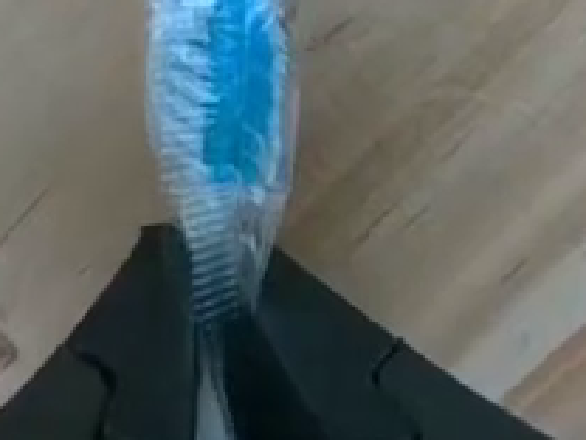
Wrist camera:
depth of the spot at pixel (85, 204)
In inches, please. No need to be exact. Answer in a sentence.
The spot at pixel (85, 204) has a depth from the camera of 4 inches.
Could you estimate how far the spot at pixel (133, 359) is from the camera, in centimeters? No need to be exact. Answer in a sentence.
Looking through the camera, the spot at pixel (133, 359) is about 7 centimeters away.
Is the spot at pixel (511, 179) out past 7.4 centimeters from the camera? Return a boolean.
True
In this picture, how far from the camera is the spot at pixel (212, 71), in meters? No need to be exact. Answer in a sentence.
Along the camera's viewing axis, the spot at pixel (212, 71) is 0.09 meters out.
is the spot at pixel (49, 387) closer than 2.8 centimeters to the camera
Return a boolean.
False
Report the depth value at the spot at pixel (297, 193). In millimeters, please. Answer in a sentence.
From the lens, the spot at pixel (297, 193) is about 106 millimeters away.
